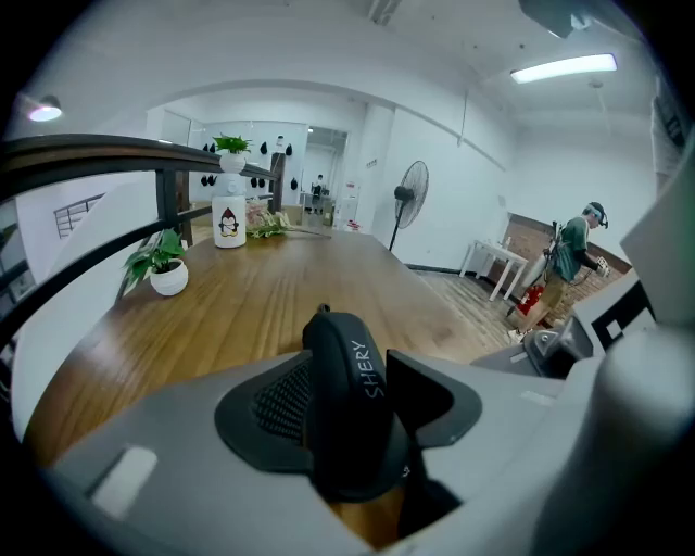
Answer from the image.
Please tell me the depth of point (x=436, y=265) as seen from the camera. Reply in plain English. 255 cm.
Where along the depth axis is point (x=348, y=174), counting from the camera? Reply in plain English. It's roughly 290 cm from the lens.
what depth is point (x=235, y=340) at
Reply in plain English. About 15 cm.
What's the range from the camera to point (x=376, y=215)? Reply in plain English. Somewhere near 198 cm.
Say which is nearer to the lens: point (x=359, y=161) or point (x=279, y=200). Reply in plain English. Point (x=279, y=200) is closer.
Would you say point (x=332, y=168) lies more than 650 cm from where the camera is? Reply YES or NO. NO
